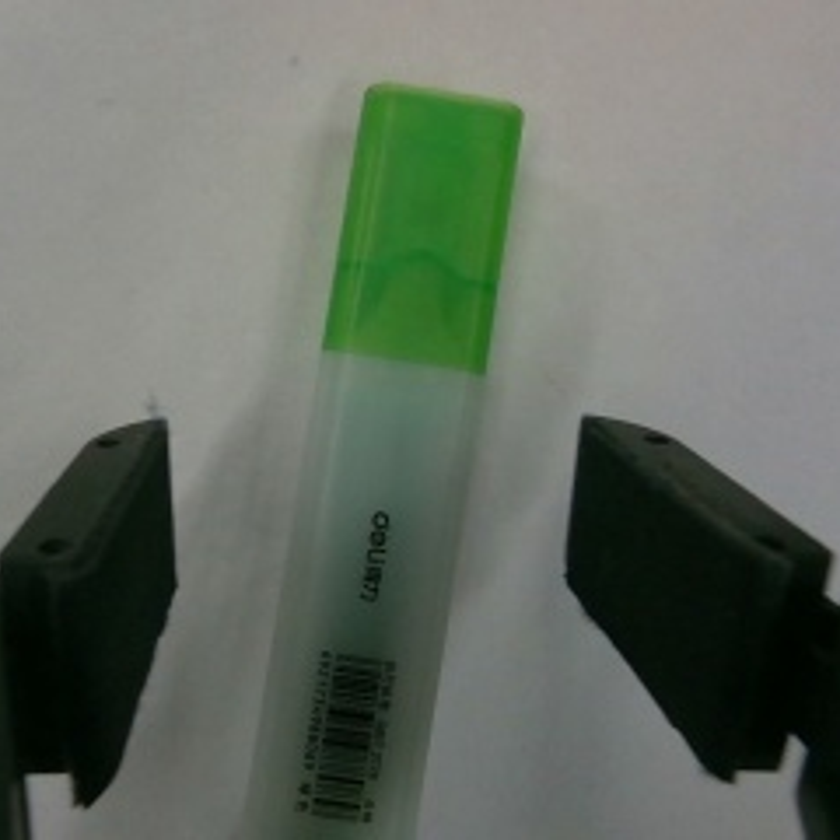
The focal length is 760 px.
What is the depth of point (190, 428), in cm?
12.3
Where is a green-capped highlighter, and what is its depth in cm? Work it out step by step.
Pixel: (365, 596)
Edges: (306, 459), (465, 486)
Apparent size = √((465 - 306)² + (486 - 459)²) = 161 px
Physical size ≈ 2.4 cm
Distance from the camera = focal length · physical size / apparent size = 760 · 2.4 / 161 = 11.3 cm
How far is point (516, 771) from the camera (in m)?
0.120
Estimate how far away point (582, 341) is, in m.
0.124
